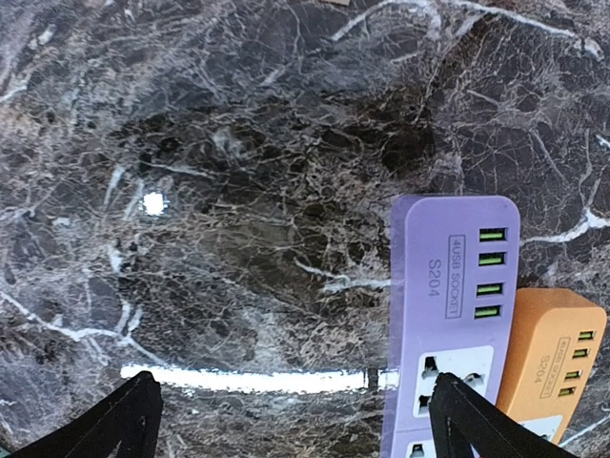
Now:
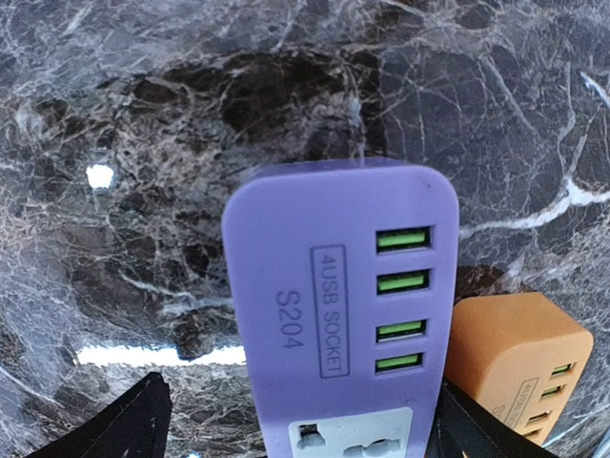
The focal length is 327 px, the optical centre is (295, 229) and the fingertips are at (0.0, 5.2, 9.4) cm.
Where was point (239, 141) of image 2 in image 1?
[391, 177]
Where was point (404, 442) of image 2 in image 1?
[487, 377]
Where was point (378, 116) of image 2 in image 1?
[471, 168]
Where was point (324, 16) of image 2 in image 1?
[441, 103]
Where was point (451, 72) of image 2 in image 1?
[513, 140]
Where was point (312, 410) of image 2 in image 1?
[436, 343]
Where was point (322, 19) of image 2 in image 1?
[440, 105]
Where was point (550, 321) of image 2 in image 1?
[575, 300]
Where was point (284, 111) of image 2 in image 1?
[418, 161]
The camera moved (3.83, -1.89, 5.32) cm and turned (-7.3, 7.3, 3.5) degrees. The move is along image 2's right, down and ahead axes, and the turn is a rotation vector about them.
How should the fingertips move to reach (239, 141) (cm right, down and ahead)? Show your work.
In image 1: (391, 177)
Lens distortion: small
Without the rotation = (391, 177) rotated by (7.3, -7.3, -3.5) degrees = (345, 131)
Disparity in x = 345 - 239 = 106 px
Pixels from centre = 345 - 295 = 50 px
Depth = (focal length * move right - pixels from centre * move ahead) / disparity = (327 * 3.83 - 50 * 5.32) / 106 = (1252.41 - 266) / 106 = 986.41 / 106 = 9.3 cm
Right of the camera = (x - centre x) * depth / focal length = (239 - 295) * 9.3 / 327 = -1.6 cm
Down from the camera = (y - centre y) * depth / focal length = (141 - 229) * 9.3 / 327 = -2.5 cm
From the fingertips = (right, down, depth) - fingertips = (-1.6, -2.5, 9.3) - (0.0, 5.2, 9.4) = (-1.6, -7.7, -0.1) cm
Is that point where the fingertips would close? no
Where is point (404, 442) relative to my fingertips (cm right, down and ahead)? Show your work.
In image 1: (487, 377)
Lens distortion: large, but it has little effect on this depth
Without the rotation = (487, 377) rotated by (7.3, -7.3, -3.5) degrees = (434, 313)
Disparity in y = 313 - 442 = -129 px
Pixels from centre = 313 - 229 = 84 px
Depth = (focal length * move down - pixels from centre * move ahead) / disparity = (327 * (-1.89) - 84 * 5.32) / (-129) = (-618.03 - 446.88) / (-129) = -1064.91 / (-129) = 8.3 cm
Right of the camera ≈ 3.3 cm
Down from the camera ≈ 6.6 cm
From the fingertips = (right, down, depth) - fingertips = (3.3, 6.6, 8.3) - (0.0, 5.2, 9.4) = (3.3, 1.4, -1.1) cm
Is that point where the fingertips would close? maybe
